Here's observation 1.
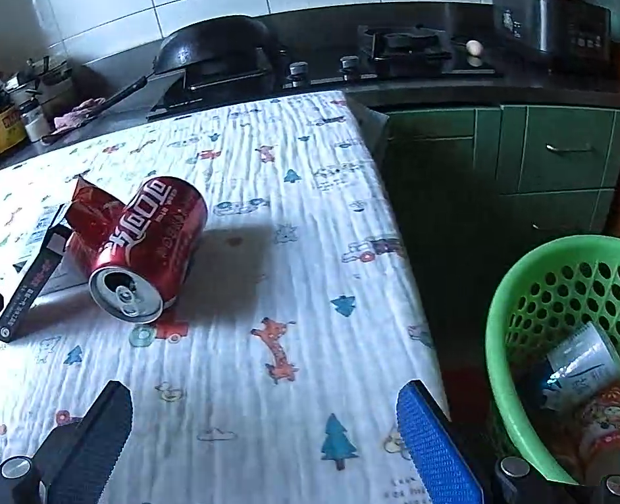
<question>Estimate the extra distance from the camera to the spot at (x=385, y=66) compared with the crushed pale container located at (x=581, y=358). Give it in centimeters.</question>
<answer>approx. 51.6 centimeters</answer>
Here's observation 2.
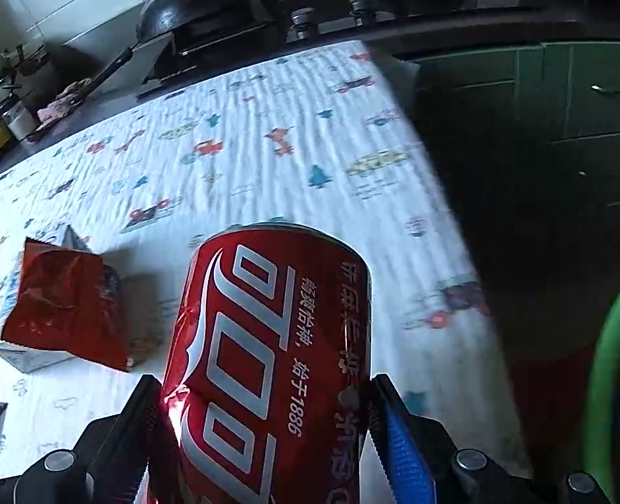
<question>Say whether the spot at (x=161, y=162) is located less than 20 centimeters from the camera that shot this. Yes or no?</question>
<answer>no</answer>
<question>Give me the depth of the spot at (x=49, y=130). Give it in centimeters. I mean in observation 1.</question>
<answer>approx. 86.1 centimeters</answer>
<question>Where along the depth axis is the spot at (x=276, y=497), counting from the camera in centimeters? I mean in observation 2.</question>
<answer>approx. 8.0 centimeters</answer>
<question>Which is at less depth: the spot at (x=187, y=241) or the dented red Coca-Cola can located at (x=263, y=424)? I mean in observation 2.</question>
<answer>the dented red Coca-Cola can located at (x=263, y=424)</answer>
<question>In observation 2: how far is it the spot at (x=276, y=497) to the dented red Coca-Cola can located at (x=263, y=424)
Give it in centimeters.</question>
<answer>approx. 1.8 centimeters</answer>
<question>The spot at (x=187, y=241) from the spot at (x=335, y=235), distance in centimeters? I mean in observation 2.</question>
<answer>approx. 11.5 centimeters</answer>
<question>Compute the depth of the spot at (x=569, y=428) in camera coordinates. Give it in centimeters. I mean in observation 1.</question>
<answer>approx. 30.8 centimeters</answer>
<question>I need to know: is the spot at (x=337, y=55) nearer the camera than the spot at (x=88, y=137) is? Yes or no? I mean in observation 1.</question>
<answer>no</answer>
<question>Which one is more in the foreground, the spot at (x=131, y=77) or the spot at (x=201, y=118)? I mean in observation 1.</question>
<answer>the spot at (x=201, y=118)</answer>
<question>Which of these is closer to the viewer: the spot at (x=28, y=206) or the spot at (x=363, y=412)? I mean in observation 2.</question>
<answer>the spot at (x=363, y=412)</answer>
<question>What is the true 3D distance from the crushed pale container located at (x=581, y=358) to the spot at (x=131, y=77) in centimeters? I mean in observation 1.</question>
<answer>approx. 128.0 centimeters</answer>
